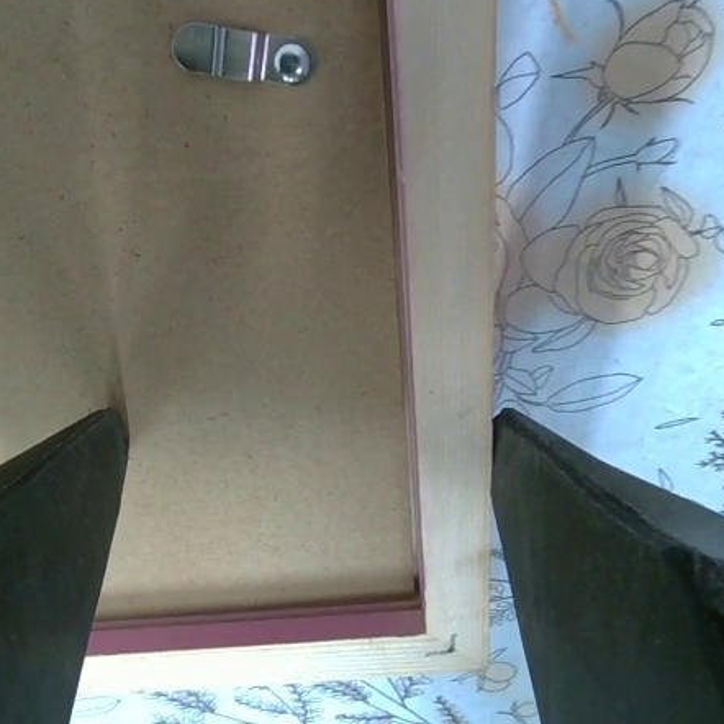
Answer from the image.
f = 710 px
required lateral move for the small metal clip: left
depth at the small metal clip (inches): 5
